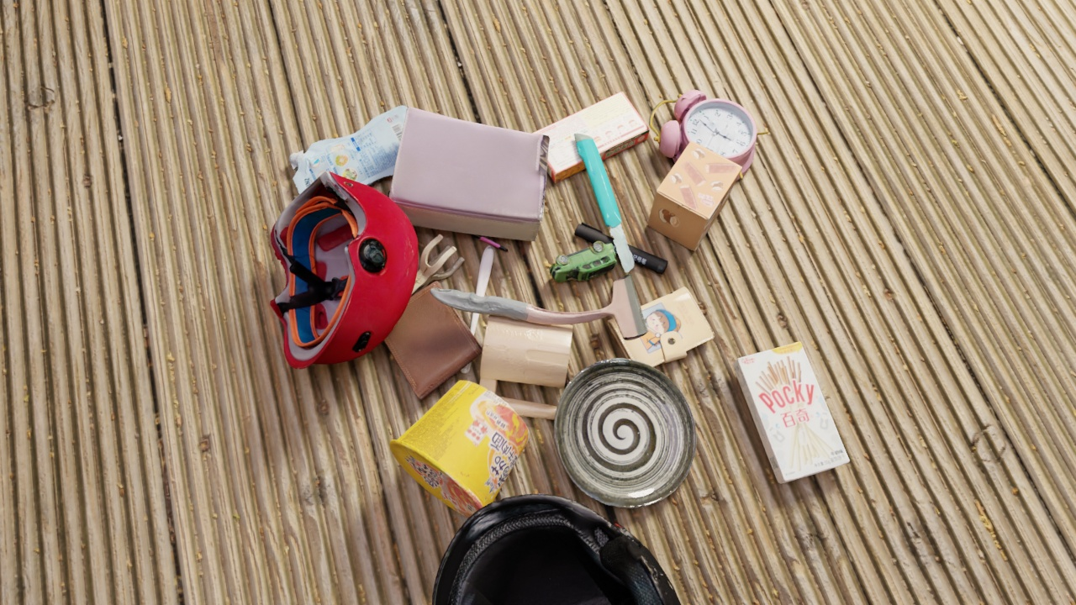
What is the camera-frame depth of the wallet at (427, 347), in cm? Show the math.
Edges: (411, 296), (463, 367)
True size across the view ≈ 11.1 cm
Size in the image = √((463 - 411)² + (367 - 296)²) = 88 px
Focal length ≈ 770 px
Distance = focal length · true size / size in the image = 770 · 11.1 / 88 = 97.1 cm
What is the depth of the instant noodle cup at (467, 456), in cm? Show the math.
Edges: (422, 487), (507, 402)
True size across the view ≈ 13.7 cm
Size in the image = √((507 - 422)² + (487 - 402)²) = 120 px
Distance = focal length · true size / size in the image = 770 · 13.7 / 120 = 87.9 cm
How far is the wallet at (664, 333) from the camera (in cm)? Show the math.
Edges: (620, 347), (702, 310)
True size across the view ≈ 11.6 cm
Size in the image = √((702 - 620)² + (347 - 310)²) = 90 px
Distance = focal length · true size / size in the image = 770 · 11.6 / 90 = 99.2 cm
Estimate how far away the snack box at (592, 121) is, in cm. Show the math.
Edges: (548, 169), (646, 122)
True size across the view ≈ 15.5 cm
Size in the image = √((646 - 548)² + (169 - 122)²) = 109 px
Distance = focal length · true size / size in the image = 770 · 15.5 / 109 = 109.5 cm
